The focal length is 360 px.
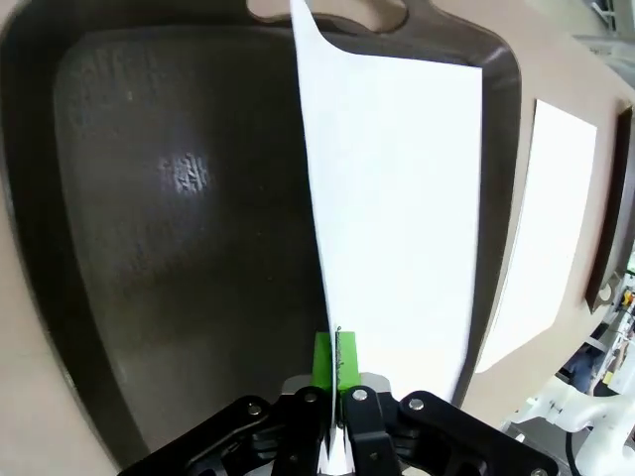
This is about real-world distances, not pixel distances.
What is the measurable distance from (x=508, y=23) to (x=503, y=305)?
0.28 meters

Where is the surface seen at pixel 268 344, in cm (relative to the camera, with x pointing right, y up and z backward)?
(-3.1, -5.3, -20.2)

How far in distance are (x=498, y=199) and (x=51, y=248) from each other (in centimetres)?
27.4

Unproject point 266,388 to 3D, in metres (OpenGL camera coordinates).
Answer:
(-0.035, -0.085, -0.214)

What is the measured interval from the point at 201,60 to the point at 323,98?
62 mm

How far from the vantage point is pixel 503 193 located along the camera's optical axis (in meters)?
0.24

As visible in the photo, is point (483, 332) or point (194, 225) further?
point (483, 332)

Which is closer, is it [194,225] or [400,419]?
[400,419]

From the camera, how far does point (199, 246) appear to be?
0.16 meters

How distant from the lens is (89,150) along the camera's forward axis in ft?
0.40

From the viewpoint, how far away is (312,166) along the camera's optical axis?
17.2 cm

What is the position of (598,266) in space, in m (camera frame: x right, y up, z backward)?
(0.505, -0.022, -0.515)

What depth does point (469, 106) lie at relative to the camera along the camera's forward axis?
214 millimetres

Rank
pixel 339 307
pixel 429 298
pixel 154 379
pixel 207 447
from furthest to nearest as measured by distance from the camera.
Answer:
pixel 429 298, pixel 339 307, pixel 154 379, pixel 207 447

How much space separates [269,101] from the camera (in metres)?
0.15

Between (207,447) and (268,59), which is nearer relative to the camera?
(207,447)

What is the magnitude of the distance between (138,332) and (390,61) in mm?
194

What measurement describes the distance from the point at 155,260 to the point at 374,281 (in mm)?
131

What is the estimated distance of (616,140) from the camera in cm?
43.7

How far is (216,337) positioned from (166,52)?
0.14 m

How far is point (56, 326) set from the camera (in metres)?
0.13

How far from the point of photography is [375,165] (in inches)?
7.61

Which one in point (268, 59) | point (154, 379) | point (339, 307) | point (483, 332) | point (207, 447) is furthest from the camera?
point (483, 332)
